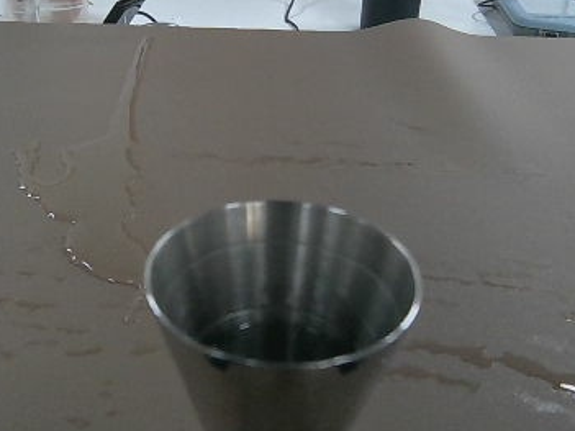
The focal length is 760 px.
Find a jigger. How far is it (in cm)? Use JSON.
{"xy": [280, 300], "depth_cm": 15.3}
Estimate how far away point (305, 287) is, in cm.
15.2
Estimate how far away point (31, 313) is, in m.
0.302
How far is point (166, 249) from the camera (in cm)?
13.8
